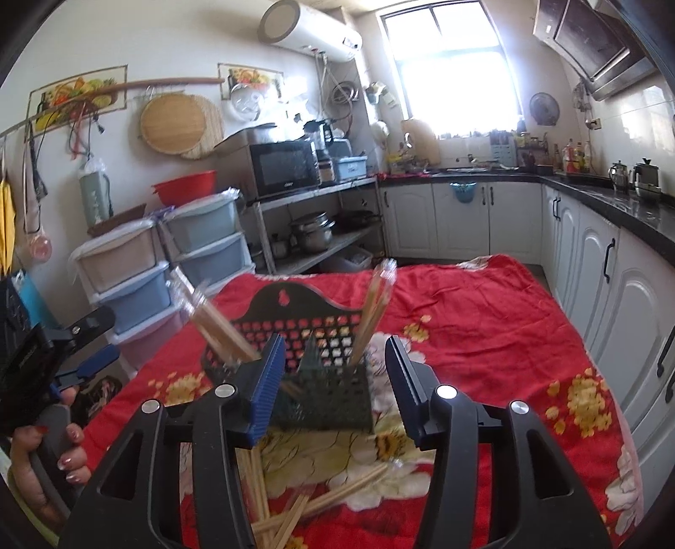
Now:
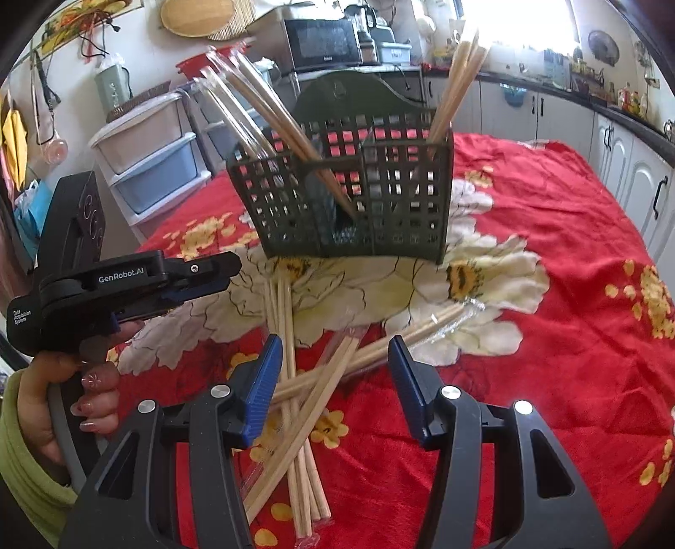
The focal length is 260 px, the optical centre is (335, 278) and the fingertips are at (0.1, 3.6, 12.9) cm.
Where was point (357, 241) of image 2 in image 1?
[306, 420]
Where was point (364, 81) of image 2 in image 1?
[303, 289]
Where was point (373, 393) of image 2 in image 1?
[322, 527]
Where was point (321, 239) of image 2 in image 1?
[278, 414]
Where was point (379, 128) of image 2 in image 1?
[318, 329]
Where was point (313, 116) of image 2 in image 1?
[264, 317]
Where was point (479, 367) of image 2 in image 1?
[397, 507]
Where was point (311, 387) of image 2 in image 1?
[280, 524]
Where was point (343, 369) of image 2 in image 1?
[300, 514]
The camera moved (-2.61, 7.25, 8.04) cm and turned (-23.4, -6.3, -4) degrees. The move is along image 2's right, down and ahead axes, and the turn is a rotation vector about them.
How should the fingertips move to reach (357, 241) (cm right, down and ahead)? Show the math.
In image 1: (306, 420)
Lens distortion: too large to triangulate
Estimated depth ≈ 21.8 cm
Right of the camera = (x − centre x) × depth / focal length = (357 − 335) × 21.8 / 260 = 1.8 cm
Down from the camera = (y − centre y) × depth / focal length = (241 − 278) × 21.8 / 260 = -3.1 cm
From the fingertips = (right, down, depth) − fingertips = (1.8, -3.1, 21.8) − (0.1, 3.6, 12.9) = (1.7, -6.7, 8.9) cm
Between the fingers? no
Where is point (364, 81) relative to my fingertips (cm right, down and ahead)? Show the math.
In image 1: (303, 289)
Lens distortion: too large to triangulate
Estimated depth ≈ 17.4 cm
Right of the camera ≈ 2.5 cm
Down from the camera ≈ -16.8 cm
From the fingertips = (right, down, depth) − fingertips = (2.5, -16.8, 17.4) − (0.1, 3.6, 12.9) = (2.4, -20.4, 4.5) cm
Between the fingers? no
